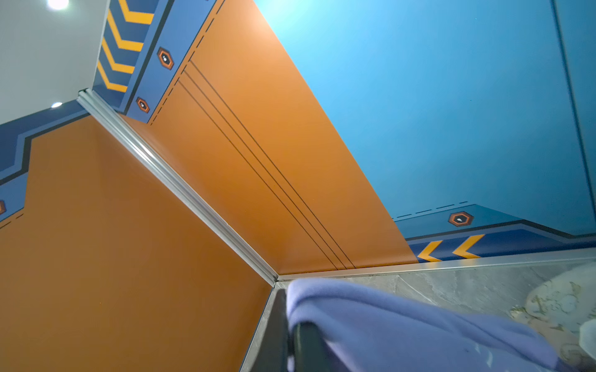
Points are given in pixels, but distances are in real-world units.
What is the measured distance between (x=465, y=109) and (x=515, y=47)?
9.0cm

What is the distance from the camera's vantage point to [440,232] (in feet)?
1.694

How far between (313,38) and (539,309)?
2.019ft

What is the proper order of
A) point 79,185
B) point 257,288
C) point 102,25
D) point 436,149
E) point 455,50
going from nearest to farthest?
point 455,50, point 436,149, point 102,25, point 79,185, point 257,288

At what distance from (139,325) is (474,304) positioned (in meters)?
0.850

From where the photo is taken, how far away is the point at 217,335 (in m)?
0.738

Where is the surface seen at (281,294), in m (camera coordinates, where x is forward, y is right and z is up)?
(0.089, -0.004, -0.045)

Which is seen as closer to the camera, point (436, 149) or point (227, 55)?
point (436, 149)

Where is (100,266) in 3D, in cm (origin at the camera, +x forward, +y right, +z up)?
(57.8, -52.9, -22.3)

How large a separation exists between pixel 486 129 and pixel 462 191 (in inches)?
5.21

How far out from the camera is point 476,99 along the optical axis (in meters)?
0.341

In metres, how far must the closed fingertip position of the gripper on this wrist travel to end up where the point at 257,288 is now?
0.913

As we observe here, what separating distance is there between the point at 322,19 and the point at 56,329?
0.857 metres

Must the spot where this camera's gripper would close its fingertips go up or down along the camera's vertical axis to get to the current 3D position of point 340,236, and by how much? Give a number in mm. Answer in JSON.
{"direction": "down", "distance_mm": 115}

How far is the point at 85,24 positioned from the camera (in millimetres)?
488

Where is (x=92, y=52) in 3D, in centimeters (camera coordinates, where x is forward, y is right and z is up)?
(56.0, -53.5, 32.2)

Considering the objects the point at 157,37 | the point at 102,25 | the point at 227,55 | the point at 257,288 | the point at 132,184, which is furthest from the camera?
the point at 257,288

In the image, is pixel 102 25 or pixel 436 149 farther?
pixel 102 25

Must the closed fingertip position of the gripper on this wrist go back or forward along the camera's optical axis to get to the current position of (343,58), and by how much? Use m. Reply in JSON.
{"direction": "forward", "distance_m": 0.281}

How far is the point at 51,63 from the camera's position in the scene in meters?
0.509

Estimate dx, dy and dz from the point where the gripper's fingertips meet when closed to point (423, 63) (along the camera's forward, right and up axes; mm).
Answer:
(245, 217, 228)

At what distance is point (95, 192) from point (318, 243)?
70.0 centimetres

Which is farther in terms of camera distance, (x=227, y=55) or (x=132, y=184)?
(x=132, y=184)

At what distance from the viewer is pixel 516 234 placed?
449 mm

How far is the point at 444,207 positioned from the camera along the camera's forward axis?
18.62 inches

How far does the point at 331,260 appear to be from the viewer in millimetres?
751

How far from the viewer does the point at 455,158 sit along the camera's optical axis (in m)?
0.405
